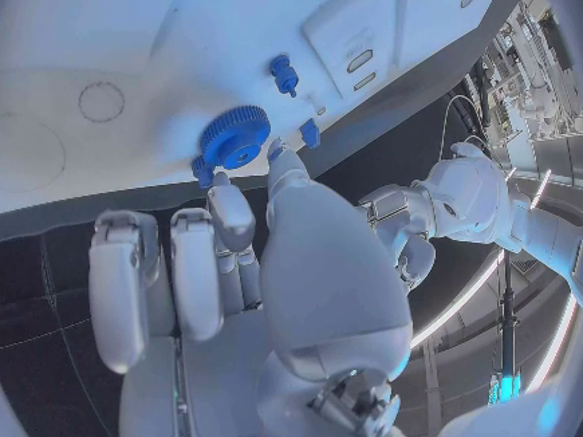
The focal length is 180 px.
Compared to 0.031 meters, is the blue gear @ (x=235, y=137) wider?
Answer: Yes.
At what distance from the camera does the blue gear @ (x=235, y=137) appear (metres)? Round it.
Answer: About 0.13 meters.
